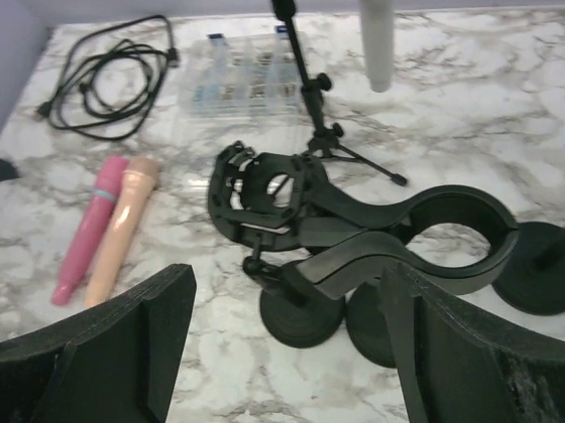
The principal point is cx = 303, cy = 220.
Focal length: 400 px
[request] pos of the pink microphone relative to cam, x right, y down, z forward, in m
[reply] (-0.296, -0.045, 0.593)
